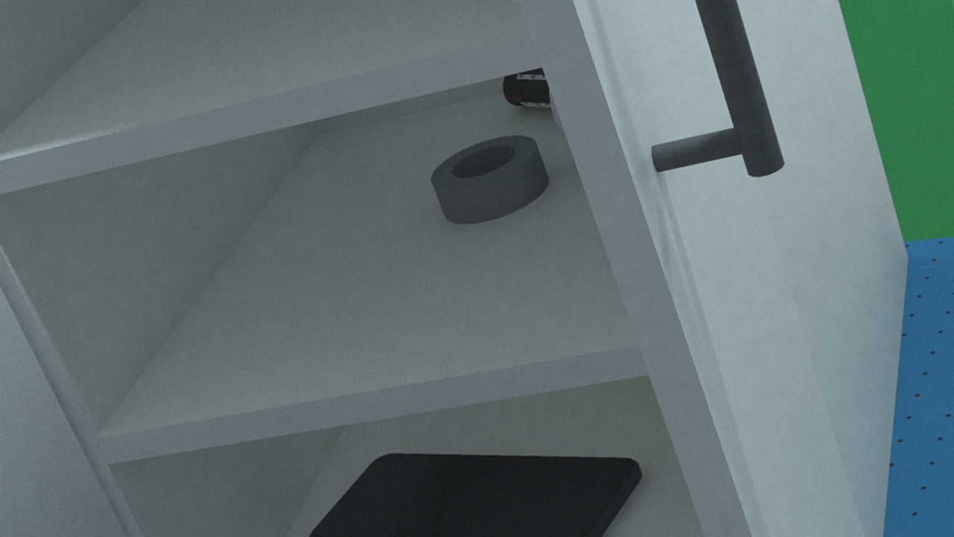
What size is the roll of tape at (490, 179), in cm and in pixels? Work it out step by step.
Actual size ≈ 5.2 cm
Edges: (438, 199), (542, 160)
Size in the image = √((542 - 438)² + (199 - 160)²) = 111 px
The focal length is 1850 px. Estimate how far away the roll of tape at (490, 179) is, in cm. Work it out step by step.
Depth = focal length · actual size / size in the image = 1850 · 5.2 / 111 = 86.7 cm
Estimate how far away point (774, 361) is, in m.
0.633
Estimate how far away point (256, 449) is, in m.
0.932
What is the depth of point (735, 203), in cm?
62.4
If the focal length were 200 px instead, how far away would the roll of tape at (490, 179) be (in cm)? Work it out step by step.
Depth = focal length · actual size / size in the image = 200 · 5.2 / 111 = 9.4 cm
